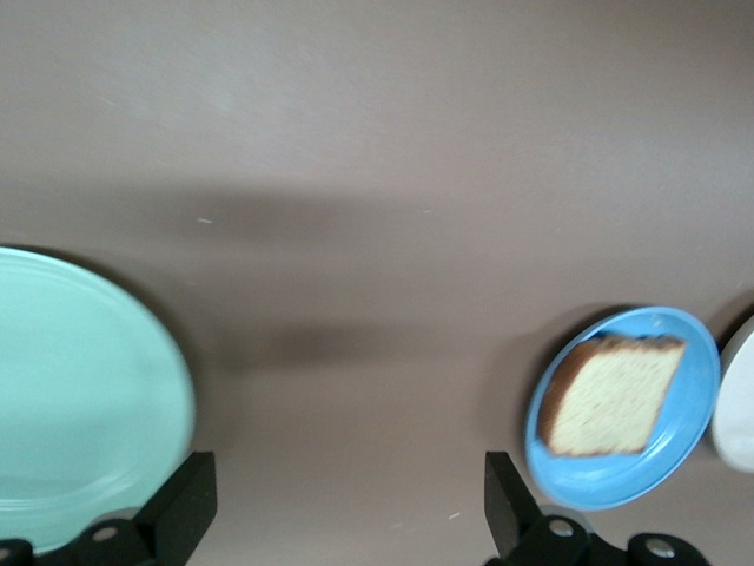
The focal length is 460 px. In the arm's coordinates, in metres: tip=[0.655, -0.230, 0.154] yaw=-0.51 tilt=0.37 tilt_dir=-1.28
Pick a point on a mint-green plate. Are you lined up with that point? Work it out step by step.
Mint-green plate: at (81, 425)
Going straight down, the gripper lands at: (301, 303)
Error right in the picture ≈ -0.146 m
Error up in the picture ≈ -0.062 m
Picture right, in the arm's axes = (cos(yaw), sin(yaw)) = (cos(-0.51), sin(-0.51)) = (0.873, -0.488)
Picture up, in the arm's axes = (-sin(yaw), cos(yaw)) = (0.488, 0.873)
Move = error right × picture right + error up × picture up = -0.146 × (0.873, -0.488) + (-0.062) × (0.488, 0.873) = (-0.158, 0.017) m
Goal = tip + move = (0.655, -0.230) + (-0.158, 0.017) = (0.497, -0.213) m
Length of the move = √((-0.158)² + 0.017²) = 0.159 m
Lined up (within 0.02 m)? 0.159 ≥ 0.02, so no
